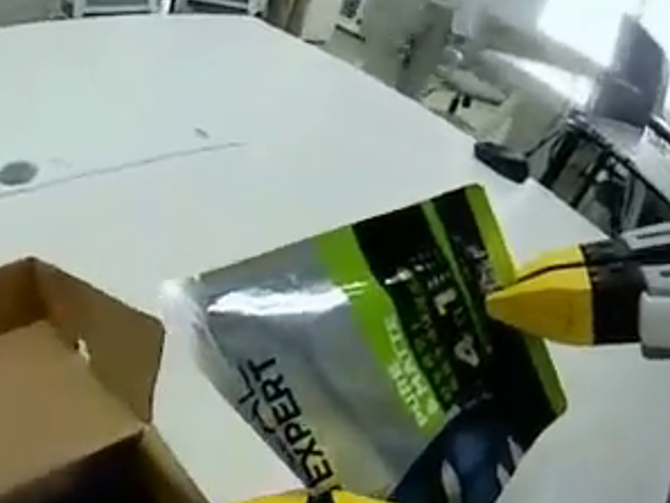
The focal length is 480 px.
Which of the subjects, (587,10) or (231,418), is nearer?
(231,418)

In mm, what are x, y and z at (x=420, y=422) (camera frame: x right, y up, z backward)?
(28, -56, -147)

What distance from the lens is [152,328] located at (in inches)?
6.36

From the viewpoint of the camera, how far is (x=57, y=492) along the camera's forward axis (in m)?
0.130

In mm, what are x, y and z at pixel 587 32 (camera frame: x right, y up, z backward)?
(2194, 1919, -3403)

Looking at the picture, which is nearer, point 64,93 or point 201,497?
point 201,497

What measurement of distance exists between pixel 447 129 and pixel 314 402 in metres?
0.743

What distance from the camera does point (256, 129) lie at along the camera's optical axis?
0.566 meters

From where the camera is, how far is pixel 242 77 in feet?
2.311

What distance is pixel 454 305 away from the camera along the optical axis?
179 mm

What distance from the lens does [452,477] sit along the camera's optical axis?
0.148m

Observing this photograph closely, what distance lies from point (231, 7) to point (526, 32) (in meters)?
2.618

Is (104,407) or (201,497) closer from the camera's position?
(201,497)

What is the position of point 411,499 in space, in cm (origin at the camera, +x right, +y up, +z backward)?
(2.5, -7.9, -13.7)

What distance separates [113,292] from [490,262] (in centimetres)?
24.9

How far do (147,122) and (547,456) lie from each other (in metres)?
0.521

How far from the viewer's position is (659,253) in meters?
0.169

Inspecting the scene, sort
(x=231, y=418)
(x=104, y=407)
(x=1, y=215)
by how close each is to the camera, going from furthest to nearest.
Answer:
(x=1, y=215)
(x=231, y=418)
(x=104, y=407)

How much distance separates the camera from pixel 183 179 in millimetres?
440

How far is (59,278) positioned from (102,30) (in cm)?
74.5

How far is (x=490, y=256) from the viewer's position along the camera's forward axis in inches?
7.83

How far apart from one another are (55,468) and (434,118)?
2.645ft

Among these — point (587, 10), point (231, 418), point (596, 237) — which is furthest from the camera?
point (587, 10)
